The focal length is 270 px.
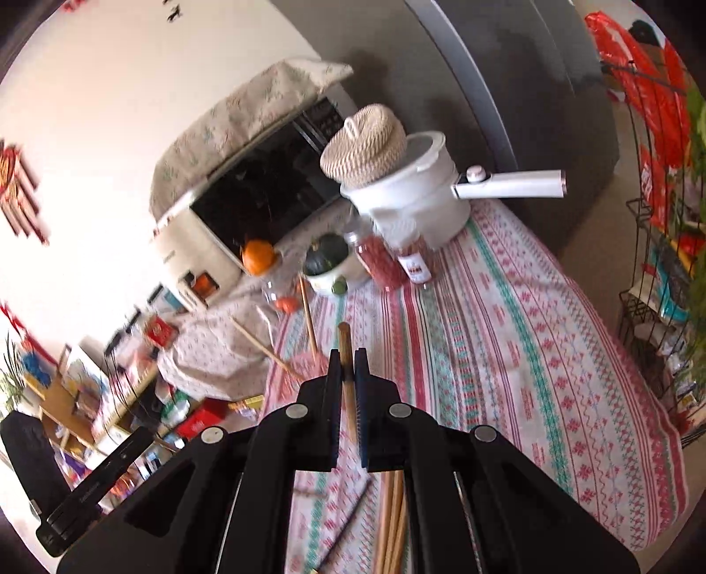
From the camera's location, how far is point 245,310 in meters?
0.767

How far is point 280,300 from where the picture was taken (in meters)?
0.688

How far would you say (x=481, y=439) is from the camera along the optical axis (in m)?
0.063

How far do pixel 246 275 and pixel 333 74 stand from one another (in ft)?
2.093

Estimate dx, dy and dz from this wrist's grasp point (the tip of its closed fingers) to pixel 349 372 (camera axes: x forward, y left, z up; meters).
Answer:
(-0.009, 0.001, 0.000)

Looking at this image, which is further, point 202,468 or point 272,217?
point 272,217

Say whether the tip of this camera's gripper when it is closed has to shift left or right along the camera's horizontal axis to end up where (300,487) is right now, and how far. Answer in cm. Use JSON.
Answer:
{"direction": "left", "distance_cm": 7.5}

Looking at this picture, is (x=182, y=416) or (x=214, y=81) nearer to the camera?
(x=214, y=81)

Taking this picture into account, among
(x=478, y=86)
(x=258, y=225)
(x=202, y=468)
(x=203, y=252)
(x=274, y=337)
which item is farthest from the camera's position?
(x=274, y=337)

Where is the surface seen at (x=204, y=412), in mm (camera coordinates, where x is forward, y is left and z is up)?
(1021, 649, -544)

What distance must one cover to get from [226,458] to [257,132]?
0.687 meters

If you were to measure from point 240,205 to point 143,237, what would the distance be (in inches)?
23.37

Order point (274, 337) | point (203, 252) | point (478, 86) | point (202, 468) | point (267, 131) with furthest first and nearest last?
1. point (274, 337)
2. point (203, 252)
3. point (267, 131)
4. point (478, 86)
5. point (202, 468)

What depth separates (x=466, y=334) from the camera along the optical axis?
37.4 centimetres

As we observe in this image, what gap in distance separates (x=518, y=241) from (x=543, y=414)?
0.309 metres

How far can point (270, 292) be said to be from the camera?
26.20 inches

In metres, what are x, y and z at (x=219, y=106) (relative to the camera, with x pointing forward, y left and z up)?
(0.489, 0.313, 0.448)

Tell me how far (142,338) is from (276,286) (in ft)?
2.609

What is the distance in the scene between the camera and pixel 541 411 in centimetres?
23.3

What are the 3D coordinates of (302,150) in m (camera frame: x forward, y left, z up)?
(0.626, 0.118, 0.363)

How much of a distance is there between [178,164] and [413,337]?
64.9 centimetres

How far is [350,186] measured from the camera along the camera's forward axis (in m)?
0.491

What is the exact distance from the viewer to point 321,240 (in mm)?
601

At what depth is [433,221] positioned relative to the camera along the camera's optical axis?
48.3 cm

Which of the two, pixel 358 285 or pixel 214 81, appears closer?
pixel 358 285

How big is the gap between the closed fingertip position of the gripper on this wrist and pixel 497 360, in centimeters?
27.7

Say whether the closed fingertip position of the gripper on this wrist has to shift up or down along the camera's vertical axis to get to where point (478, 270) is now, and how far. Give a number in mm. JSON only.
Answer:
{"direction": "up", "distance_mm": 75}
